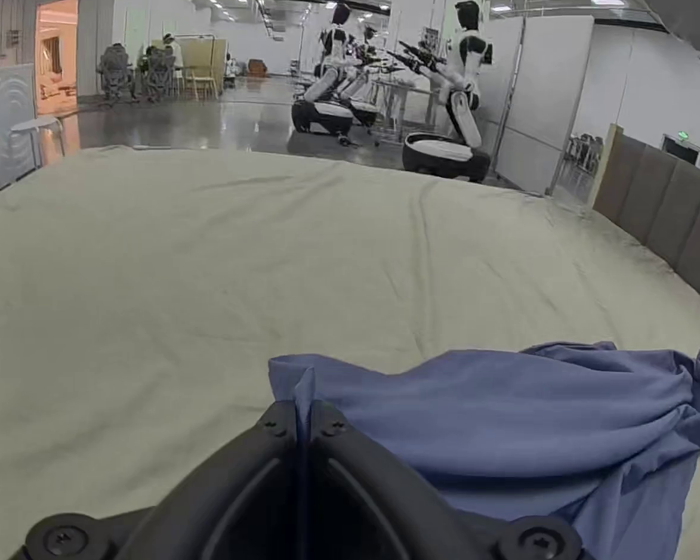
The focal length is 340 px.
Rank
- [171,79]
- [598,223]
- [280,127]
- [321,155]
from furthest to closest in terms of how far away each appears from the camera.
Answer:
[171,79], [280,127], [321,155], [598,223]

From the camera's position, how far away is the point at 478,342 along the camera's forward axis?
384 mm

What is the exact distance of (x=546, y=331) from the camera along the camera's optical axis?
430mm

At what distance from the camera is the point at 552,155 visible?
257.1 cm

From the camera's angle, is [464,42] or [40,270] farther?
[464,42]

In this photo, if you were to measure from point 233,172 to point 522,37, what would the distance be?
11.915ft

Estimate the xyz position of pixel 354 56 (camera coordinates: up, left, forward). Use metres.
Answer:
(2.543, -0.118, 3.323)

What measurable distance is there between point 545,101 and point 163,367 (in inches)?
137.35

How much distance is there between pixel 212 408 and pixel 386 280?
28.6cm

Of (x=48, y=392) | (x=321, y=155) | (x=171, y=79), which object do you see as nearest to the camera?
(x=48, y=392)

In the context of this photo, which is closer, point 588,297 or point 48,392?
point 48,392

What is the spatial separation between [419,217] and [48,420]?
68.3cm

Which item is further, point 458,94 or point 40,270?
point 458,94

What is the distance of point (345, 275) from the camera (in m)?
0.455

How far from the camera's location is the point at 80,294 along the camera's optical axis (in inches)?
12.40

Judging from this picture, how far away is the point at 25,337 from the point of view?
24.0 cm

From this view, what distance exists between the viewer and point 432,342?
37.2 cm

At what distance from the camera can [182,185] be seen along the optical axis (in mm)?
632

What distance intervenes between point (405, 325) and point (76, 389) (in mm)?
346

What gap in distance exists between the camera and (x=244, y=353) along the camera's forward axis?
307 millimetres

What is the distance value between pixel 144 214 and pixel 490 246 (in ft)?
2.122

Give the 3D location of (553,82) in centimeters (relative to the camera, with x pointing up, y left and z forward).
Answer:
(172.4, -191.7, 239.8)

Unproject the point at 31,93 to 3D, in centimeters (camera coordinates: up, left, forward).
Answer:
(137.4, 231.4, 145.5)
